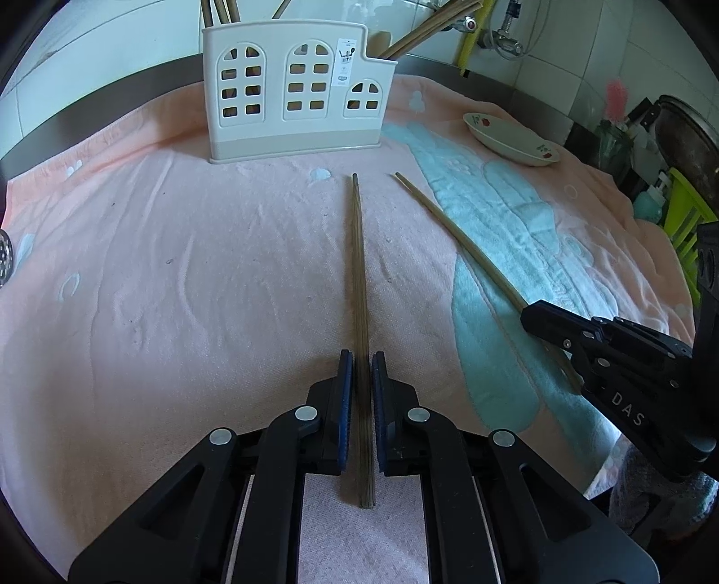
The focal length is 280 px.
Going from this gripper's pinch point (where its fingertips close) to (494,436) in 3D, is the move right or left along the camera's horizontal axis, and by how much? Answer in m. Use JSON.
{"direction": "right", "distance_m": 0.037}

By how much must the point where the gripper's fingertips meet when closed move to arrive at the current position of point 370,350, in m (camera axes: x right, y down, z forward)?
(0.004, -0.006, 0.002)

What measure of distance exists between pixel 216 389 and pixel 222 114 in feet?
0.77

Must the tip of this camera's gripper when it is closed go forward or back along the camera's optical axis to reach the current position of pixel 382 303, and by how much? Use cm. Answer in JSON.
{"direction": "forward", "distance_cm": 2.0}

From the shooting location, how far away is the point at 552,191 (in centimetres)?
31.5

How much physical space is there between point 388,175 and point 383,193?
3.5 cm

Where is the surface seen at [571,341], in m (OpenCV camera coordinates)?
(0.115, 0.028, 0.118)

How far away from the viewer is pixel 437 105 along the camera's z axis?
40.0 cm

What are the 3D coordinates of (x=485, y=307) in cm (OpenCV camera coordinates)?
(7.7, 1.1, 16.1)

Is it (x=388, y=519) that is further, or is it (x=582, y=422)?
(x=582, y=422)

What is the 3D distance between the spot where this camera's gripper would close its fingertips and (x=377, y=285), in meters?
0.05

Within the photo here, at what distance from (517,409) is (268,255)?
16.8 cm

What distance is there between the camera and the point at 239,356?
119 millimetres

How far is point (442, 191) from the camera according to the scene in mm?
243

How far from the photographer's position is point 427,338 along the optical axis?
141mm

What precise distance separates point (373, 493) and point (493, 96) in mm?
671

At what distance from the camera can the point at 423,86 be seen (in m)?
0.37

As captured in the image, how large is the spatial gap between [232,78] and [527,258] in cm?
29.9

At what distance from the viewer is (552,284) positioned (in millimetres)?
190

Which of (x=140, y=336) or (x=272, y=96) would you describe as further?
(x=272, y=96)

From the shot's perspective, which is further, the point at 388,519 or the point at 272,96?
the point at 272,96

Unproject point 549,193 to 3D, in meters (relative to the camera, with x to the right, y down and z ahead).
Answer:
(0.264, -0.137, 0.307)

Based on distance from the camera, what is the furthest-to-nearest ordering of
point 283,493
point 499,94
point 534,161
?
point 499,94, point 534,161, point 283,493

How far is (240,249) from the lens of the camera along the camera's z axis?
0.16 meters

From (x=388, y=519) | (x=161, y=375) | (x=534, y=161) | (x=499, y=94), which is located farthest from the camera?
(x=499, y=94)

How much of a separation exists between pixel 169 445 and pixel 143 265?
0.12m

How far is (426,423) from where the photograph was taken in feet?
0.23
